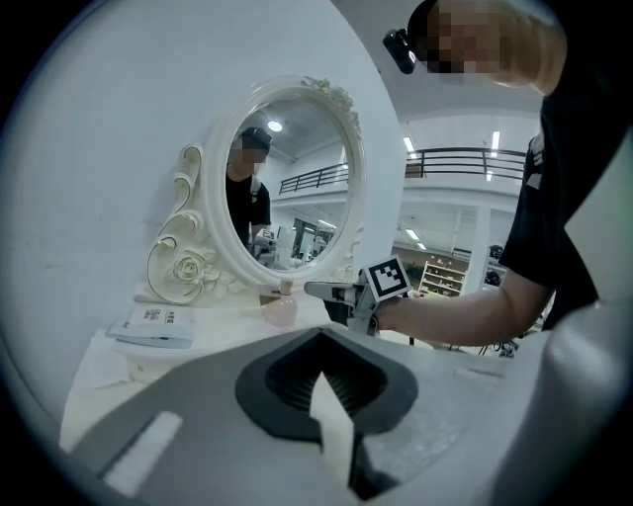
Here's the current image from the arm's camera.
How far into the scene is the bottle at (279, 308), counting from the camera? Use a full sentence.
The estimated depth of the bottle at (279, 308) from the camera is 31.6cm.
How far into the scene is point (186, 215), counting from the camera? Use a full sentence.
The estimated depth of point (186, 215) from the camera is 21.8cm.
How far into the scene is point (231, 313), counting from the camera? Use a full sentence.
The estimated depth of point (231, 313) from the camera is 30.1cm.
How far into the scene is point (226, 210), counting from the camera? Use a full sentence.
The estimated depth of point (226, 210) from the camera is 26.6cm.
How far into the scene is point (222, 348), counting from the camera? Use a full sentence.
The estimated depth of point (222, 348) from the camera is 19.9cm.
How far into the scene is point (221, 192), counting from the camera? Use a full sentence.
The estimated depth of point (221, 192) from the camera is 25.1cm.
Find the depth of point (402, 266). Use a full sentence.
The camera depth at point (402, 266) is 22.8cm.
What's the depth of point (346, 243) in this frame? Use a full sentence.
Relative to the camera, point (346, 243) sits at a depth of 56.6cm.
